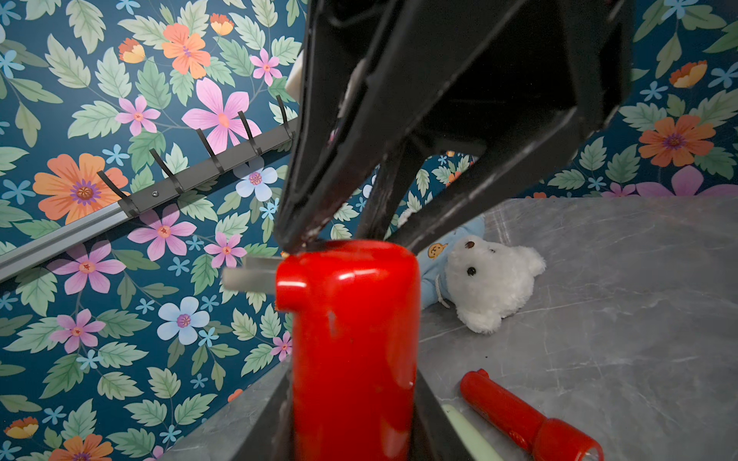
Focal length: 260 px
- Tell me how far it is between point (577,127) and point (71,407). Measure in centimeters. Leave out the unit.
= 72.3
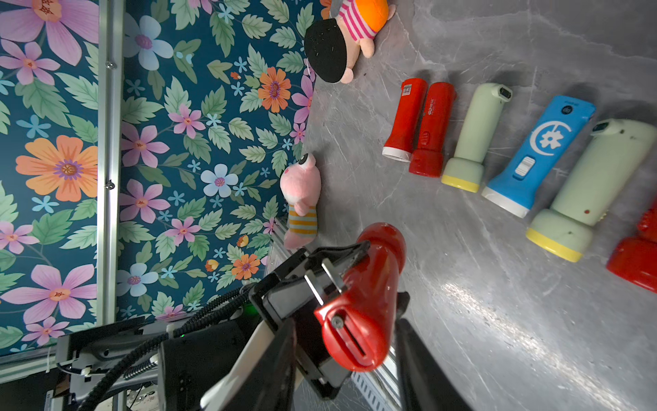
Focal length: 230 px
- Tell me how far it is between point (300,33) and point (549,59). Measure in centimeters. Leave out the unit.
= 54.2
